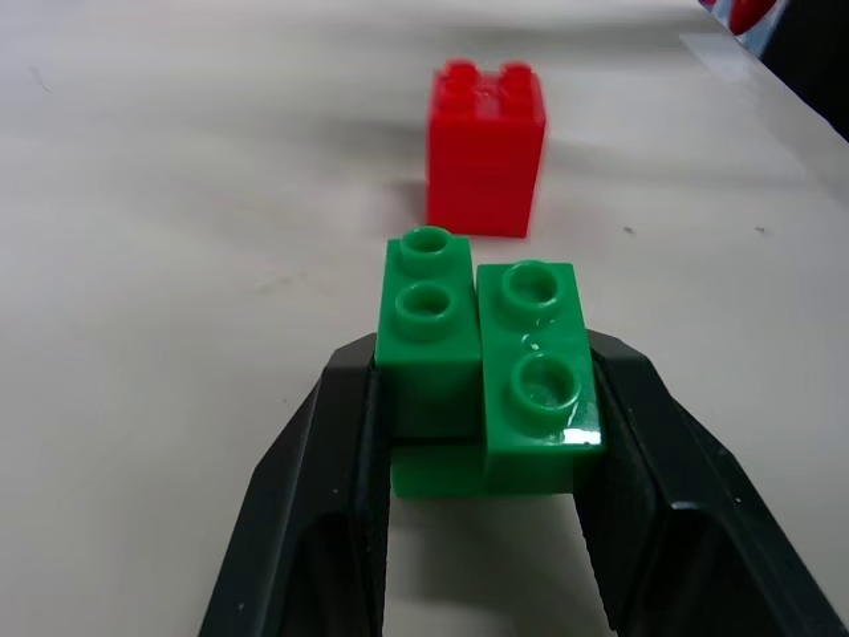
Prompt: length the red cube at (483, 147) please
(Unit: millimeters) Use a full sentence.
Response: End to end, the red cube at (483, 147) spans about 48 millimeters.

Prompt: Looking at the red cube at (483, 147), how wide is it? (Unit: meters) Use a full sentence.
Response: A grasp on the red cube at (483, 147) requires a jaw opening of about 0.032 meters.

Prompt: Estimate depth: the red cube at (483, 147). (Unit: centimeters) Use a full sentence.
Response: Looking through the camera, the red cube at (483, 147) is about 14.5 centimeters away.

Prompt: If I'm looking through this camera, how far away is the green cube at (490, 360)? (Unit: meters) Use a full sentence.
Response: Measured from the camera, the green cube at (490, 360) is 0.077 meters away.

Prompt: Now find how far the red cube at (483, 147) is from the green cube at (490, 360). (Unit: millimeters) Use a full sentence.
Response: From the green cube at (490, 360) to the red cube at (483, 147) it is 87 millimeters.

